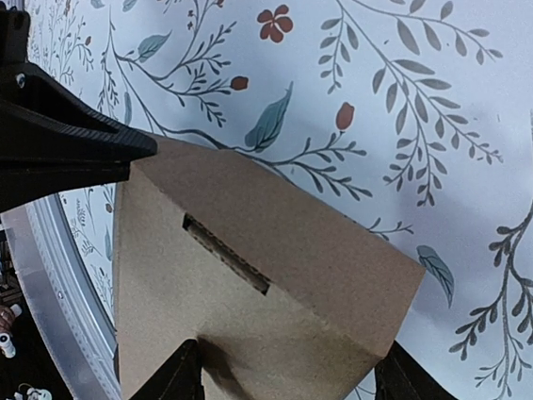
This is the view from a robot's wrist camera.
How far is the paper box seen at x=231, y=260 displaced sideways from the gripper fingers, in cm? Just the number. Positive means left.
+1.4
